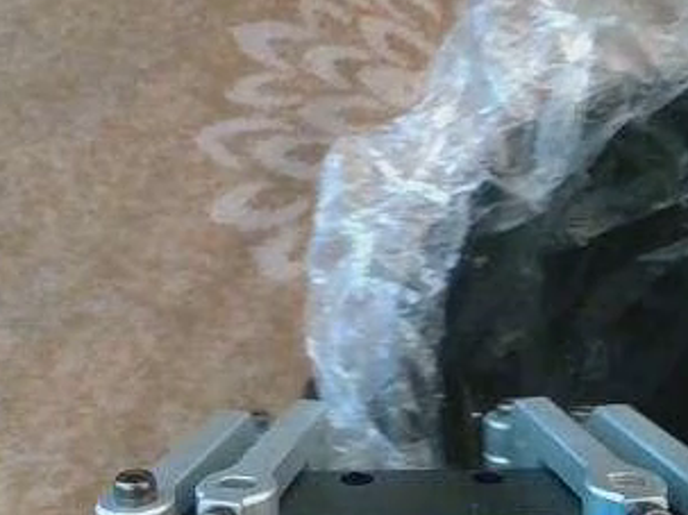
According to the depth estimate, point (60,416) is 0.438 metres from the camera.
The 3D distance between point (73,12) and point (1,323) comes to 0.244 metres.
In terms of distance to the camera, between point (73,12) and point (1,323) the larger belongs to point (73,12).
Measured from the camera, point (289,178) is 0.537 metres away.
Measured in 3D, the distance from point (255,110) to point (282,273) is 0.125 metres.
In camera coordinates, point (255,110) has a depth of 0.566 metres.
